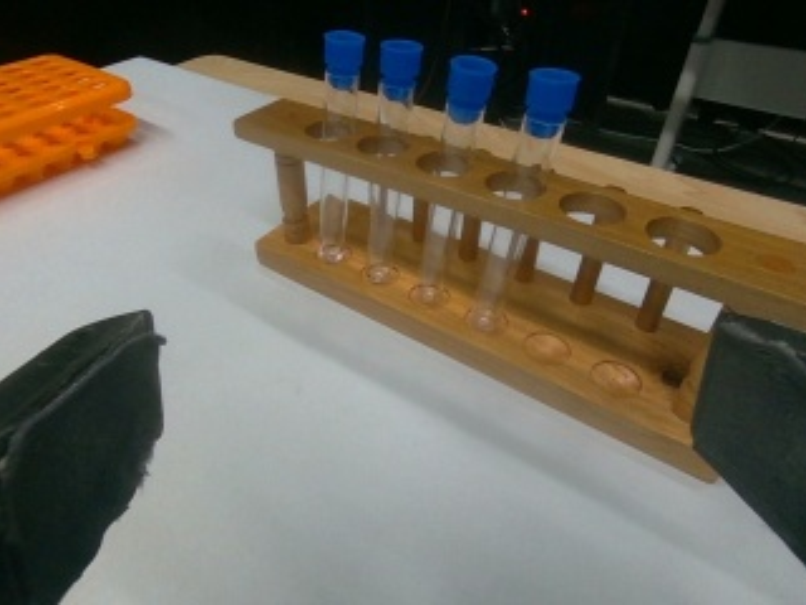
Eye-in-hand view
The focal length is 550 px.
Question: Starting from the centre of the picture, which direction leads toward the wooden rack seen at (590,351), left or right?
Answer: Right

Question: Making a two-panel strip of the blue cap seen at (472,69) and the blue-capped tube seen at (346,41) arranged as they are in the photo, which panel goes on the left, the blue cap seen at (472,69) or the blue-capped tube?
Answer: The blue-capped tube

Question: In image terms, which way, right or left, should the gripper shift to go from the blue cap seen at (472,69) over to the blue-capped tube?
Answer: Left

